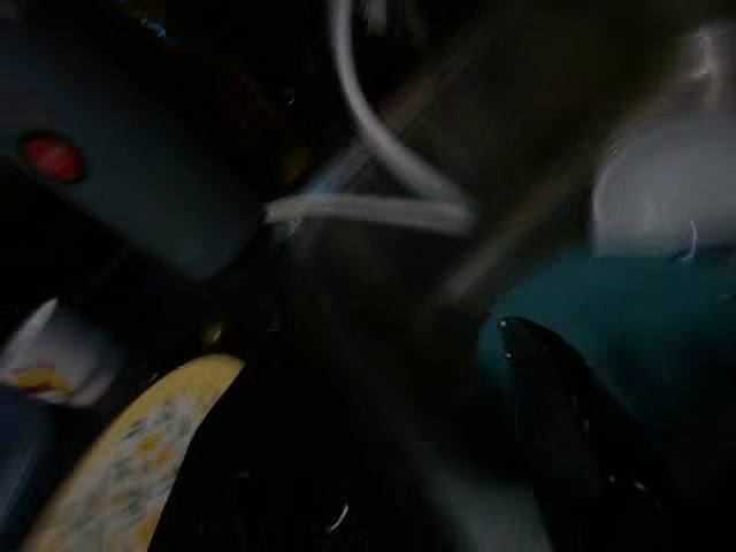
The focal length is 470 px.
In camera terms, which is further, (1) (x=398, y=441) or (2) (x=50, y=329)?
(2) (x=50, y=329)

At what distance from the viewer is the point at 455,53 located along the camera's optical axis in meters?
0.433

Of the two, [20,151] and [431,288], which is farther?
[431,288]

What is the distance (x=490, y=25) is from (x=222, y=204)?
296mm

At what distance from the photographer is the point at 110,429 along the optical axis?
321 millimetres

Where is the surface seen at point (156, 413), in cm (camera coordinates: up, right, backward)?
(-9.4, -14.2, -30.8)

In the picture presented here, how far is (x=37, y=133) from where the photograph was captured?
0.316 m

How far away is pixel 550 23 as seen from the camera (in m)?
0.440

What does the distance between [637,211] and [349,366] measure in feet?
1.013

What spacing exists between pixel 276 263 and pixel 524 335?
312 mm

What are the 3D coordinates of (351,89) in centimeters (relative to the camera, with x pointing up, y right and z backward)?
(12.1, -1.3, -30.4)

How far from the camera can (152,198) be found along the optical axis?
14.37 inches

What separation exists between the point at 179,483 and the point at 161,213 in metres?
0.342

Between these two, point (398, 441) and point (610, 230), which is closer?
point (398, 441)

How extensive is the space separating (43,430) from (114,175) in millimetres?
270

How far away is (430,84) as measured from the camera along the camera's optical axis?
1.423 feet

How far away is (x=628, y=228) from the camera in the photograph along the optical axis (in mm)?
417

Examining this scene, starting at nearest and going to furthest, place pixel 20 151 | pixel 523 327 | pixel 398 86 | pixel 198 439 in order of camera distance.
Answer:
pixel 198 439 < pixel 523 327 < pixel 20 151 < pixel 398 86

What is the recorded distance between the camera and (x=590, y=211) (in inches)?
17.27

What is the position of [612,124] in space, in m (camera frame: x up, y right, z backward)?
(0.160, 0.261, -0.498)

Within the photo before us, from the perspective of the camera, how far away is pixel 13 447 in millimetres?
417

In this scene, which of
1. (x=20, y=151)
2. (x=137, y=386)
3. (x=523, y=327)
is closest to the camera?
(x=523, y=327)

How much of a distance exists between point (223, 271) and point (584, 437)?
38.0 cm
